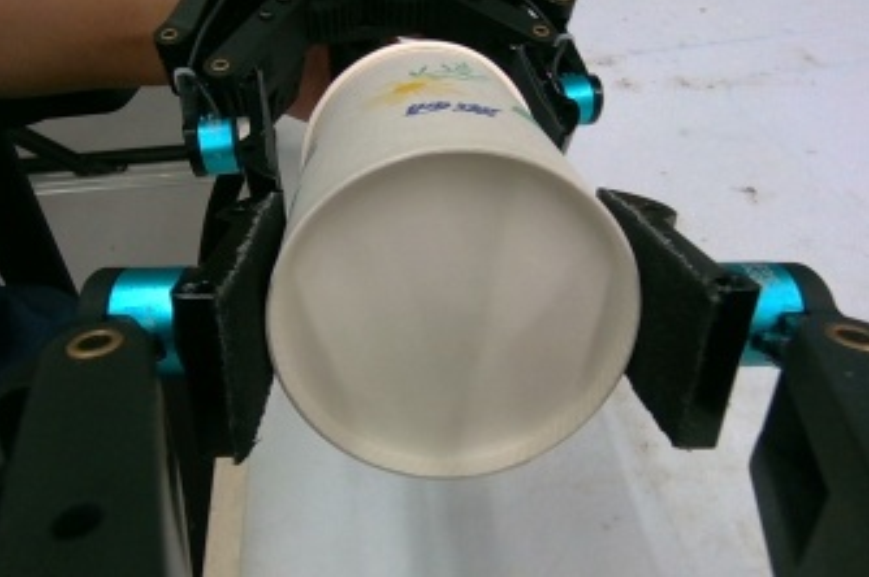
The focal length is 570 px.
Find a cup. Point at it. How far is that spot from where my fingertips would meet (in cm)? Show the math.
Where the fingertips would meet: at (440, 297), depth ≈ 11.2 cm
Cup: at (448, 253), depth ≈ 7.9 cm
Forward = object depth - fingertip depth = 7.9 - 11.2 = -3.3 cm
Right of the fingertips ≈ -0.1 cm
Down from the fingertips ≈ -0.8 cm
Straight-line distance = √(forward² + right² + down²) = √((-3.3)² + (-0.1)² + (-0.8)²) = 3.4 cm
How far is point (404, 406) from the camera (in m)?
0.09
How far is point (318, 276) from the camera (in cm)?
8.0
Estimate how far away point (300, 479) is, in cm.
20.3
